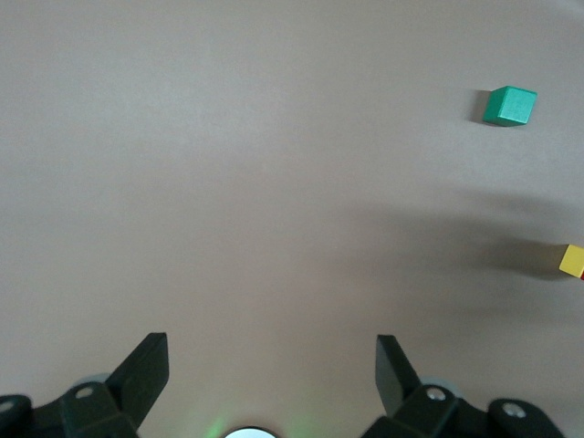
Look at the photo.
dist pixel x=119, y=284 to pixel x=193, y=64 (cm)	42.3
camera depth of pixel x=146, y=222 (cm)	64.4
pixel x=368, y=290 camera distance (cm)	65.7
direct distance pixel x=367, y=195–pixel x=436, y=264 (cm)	18.1
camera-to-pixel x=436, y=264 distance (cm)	64.5
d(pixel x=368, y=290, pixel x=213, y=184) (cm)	34.1
